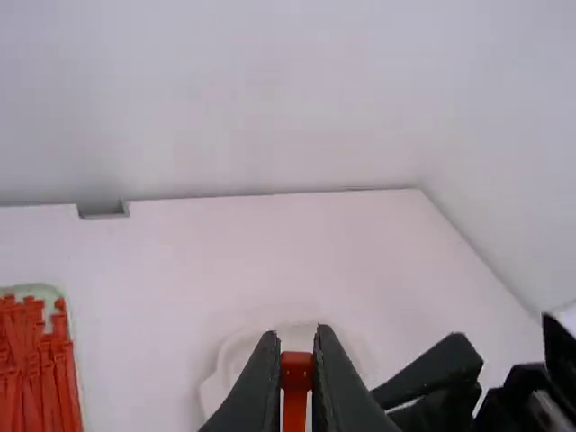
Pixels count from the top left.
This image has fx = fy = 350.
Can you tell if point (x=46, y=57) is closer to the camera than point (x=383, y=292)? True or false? True
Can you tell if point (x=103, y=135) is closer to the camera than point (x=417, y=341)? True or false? True
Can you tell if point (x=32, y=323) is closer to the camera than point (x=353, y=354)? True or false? True
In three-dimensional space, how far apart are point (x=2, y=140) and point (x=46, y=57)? 11.9 cm
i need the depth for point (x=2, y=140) 40.3 cm
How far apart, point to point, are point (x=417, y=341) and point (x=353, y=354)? 17.0 cm
